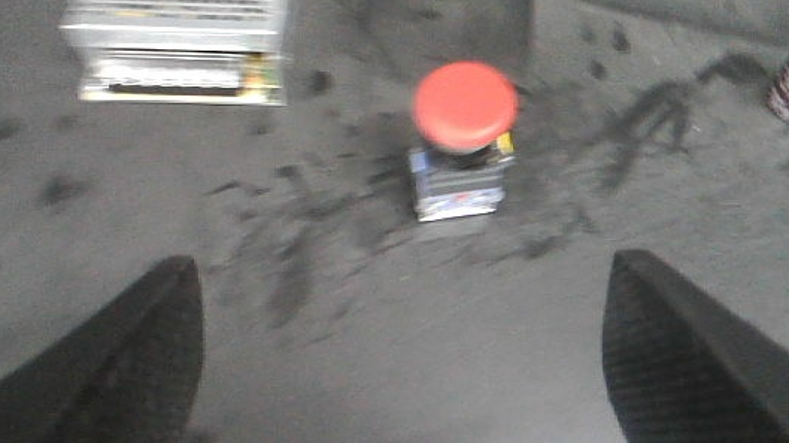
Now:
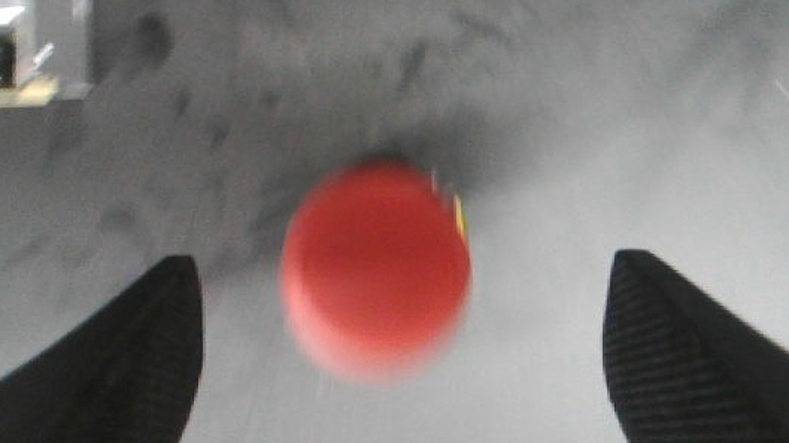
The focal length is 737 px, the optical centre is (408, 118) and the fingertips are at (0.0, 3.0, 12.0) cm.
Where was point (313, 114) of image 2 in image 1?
[411, 125]
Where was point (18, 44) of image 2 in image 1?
[267, 52]
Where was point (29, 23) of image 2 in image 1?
[275, 41]
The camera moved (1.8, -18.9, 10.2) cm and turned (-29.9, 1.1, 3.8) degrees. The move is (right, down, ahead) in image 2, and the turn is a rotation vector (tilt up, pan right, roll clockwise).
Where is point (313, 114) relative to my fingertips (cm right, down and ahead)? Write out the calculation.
Same point in image 1: (411, 125)
Lens distortion: small
Corrected for the turn = (411, 125) rotated by (29.9, -1.1, -3.8) degrees = (382, -296)
Shift in y = -296 - 114 = -410 px
Pixels from centre = -296 - 118 = -414 px
Depth = (focal length × move down - pixels from centre × move ahead) / shift = (737 × (-18.9) - (-414) × 10.2) / (-410) = (-13929.3 - (-4222.8)) / (-410) = -9706.5 / (-410) = 23.7 cm
Right of the camera = (x - centre x) × depth / focal length = (313 - 408) × 23.7 / 737 = -3.1 cm
Down from the camera = (y - centre y) × depth / focal length = (114 - 118) × 23.7 / 737 = -0.1 cm
Offset = (right, down, depth) - fingertips = (-3.1, -0.1, 23.7) - (0.0, 3.0, 12.0) = (-3.1, -3.1, 11.7) cm
Would closing now pinch that exact spot? no
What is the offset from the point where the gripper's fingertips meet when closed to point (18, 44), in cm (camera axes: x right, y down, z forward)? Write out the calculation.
Same point in image 1: (267, 52)
Lens distortion: small
Corrected for the turn = (267, 52) rotated by (29.9, -1.1, -3.8) degrees = (201, -386)
Shift in y = -386 - 44 = -430 px
Pixels from centre = -386 - 118 = -504 px
Depth = (focal length × move down - pixels from centre × move ahead) / shift = (737 × (-18.9) - (-504) × 10.2) / (-430) = (-13929.3 - (-5140.8)) / (-430) = -8788.5 / (-430) = 20.4 cm
Right of the camera = (x - centre x) × depth / focal length = (18 - 408) × 20.4 / 737 = -10.8 cm
Down from the camera = (y - centre y) × depth / focal length = (44 - 118) × 20.4 / 737 = -2.0 cm
Offset = (right, down, depth) - fingertips = (-10.8, -2.0, 20.4) - (0.0, 3.0, 12.0) = (-10.8, -5.0, 8.4) cm
Would closing now pinch that exact spot? no
